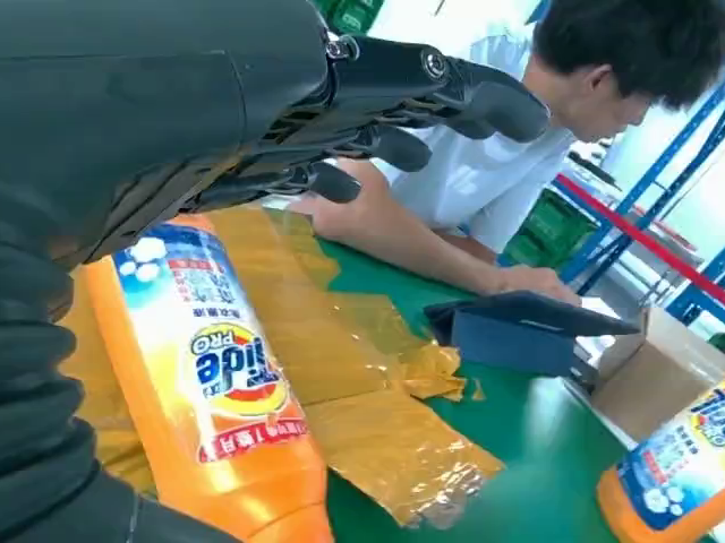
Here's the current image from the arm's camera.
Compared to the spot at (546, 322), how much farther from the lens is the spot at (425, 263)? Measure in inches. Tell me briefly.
About 4.2 inches further away.

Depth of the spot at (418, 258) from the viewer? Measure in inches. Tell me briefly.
About 25.5 inches.

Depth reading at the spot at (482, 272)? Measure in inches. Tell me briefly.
Somewhere near 26.7 inches.

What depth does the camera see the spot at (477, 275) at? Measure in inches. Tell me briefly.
The camera is 26.6 inches from the spot at (477, 275).

